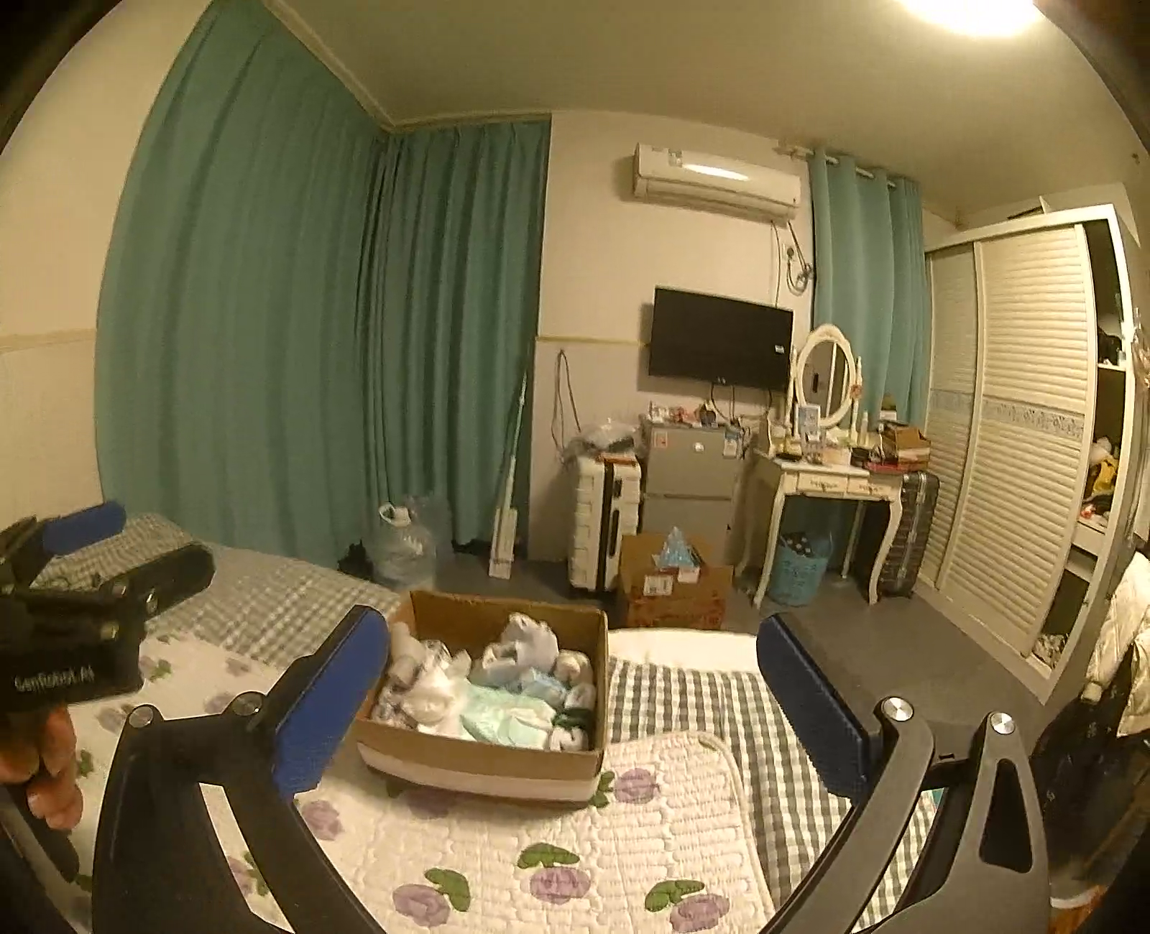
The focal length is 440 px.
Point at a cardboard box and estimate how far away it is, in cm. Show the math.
Pixel: (652, 598)
Endpoints: (618, 579), (731, 582)
Size in pixels = √((731 - 618)² + (582 - 579)²) = 113 px
Actual size ≈ 44.4 cm
Distance from the camera = focal length × actual size / size in pixels = 440 × 44.4 / 113 = 172.9 cm
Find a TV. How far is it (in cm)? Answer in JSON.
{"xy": [712, 338], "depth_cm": 201.0}
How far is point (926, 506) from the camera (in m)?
1.767
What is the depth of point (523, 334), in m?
2.145
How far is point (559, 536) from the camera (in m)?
2.333
